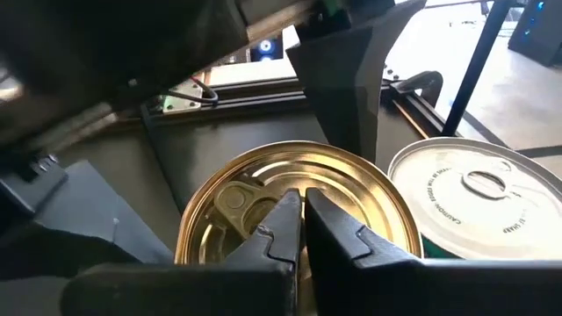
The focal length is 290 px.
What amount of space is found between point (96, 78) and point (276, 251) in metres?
0.06

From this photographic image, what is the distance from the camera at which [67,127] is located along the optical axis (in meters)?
0.07

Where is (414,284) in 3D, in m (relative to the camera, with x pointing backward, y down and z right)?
(-0.036, 0.016, 0.017)

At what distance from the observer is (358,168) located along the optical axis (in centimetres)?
12.2

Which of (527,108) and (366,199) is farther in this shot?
(527,108)

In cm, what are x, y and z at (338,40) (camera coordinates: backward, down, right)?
(-11.4, -4.6, 2.4)

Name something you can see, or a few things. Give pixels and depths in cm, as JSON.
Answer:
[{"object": "gold lid", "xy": [263, 189], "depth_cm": 11.9}]

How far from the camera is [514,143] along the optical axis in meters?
1.46

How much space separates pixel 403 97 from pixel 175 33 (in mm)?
386

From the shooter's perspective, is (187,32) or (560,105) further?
(560,105)

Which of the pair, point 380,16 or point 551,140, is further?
point 551,140

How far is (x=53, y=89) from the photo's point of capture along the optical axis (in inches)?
2.64

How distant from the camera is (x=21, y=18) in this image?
0.199ft

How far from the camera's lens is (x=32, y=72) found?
0.208ft

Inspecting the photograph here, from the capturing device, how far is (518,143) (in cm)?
146.2

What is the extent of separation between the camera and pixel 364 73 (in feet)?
0.37

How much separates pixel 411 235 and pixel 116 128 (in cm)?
39.0

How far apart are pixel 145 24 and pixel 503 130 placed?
1.94 meters
